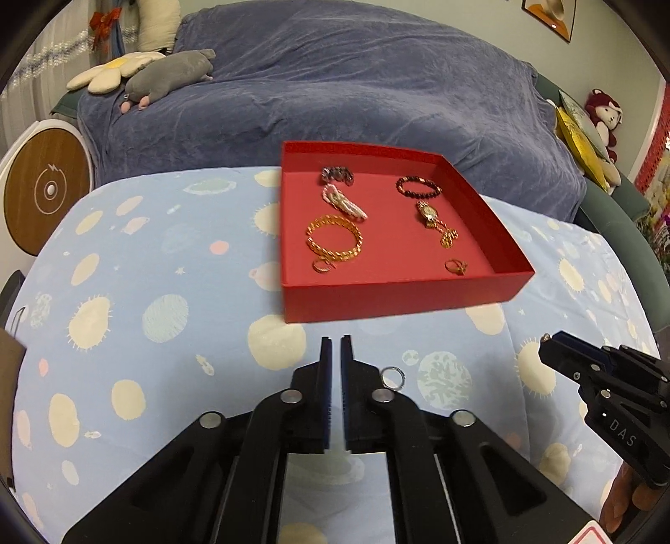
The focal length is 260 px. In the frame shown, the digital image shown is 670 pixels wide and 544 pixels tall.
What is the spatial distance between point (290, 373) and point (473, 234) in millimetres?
275

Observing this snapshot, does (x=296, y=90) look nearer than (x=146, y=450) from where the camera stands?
No

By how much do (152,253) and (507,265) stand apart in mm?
388

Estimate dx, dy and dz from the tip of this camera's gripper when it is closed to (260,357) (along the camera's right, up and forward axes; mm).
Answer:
(-56, -21, 51)

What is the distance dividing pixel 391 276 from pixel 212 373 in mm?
178

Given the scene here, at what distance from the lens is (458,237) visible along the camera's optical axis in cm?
29.7

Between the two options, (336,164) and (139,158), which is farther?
(139,158)

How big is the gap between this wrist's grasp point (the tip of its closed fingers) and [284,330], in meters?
0.078

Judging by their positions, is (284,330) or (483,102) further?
(483,102)

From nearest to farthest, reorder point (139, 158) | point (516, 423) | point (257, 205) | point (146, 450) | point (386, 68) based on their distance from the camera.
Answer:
point (146, 450) < point (516, 423) < point (257, 205) < point (139, 158) < point (386, 68)

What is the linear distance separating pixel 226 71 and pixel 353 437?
4.501ft

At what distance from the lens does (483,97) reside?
0.858 meters

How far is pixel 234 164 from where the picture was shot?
0.738 meters

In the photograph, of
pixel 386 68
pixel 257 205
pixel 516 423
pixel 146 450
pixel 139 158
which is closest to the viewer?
pixel 146 450

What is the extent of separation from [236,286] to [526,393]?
0.287m

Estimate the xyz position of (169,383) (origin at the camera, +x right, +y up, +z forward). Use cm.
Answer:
(-12.6, -7.7, 15.5)

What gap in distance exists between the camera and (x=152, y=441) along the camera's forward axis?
12.4cm

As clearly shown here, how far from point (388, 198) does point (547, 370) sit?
0.287 m

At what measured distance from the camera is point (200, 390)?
157 millimetres

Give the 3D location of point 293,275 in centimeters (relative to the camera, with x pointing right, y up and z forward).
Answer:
(-3.8, 0.5, 22.9)

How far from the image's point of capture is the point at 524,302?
24.6cm

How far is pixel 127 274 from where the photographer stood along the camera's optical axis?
20.5 cm

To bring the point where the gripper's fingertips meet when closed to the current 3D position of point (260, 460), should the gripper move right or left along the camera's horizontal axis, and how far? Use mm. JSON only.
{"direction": "left", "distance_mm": 18}

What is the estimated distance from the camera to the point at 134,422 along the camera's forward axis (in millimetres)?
128

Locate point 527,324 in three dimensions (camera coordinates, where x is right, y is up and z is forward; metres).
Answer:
(0.211, -0.048, 0.227)

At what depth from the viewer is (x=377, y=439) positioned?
0.214 ft

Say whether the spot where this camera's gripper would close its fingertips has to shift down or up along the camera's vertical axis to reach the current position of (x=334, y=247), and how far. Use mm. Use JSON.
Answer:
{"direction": "up", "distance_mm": 68}
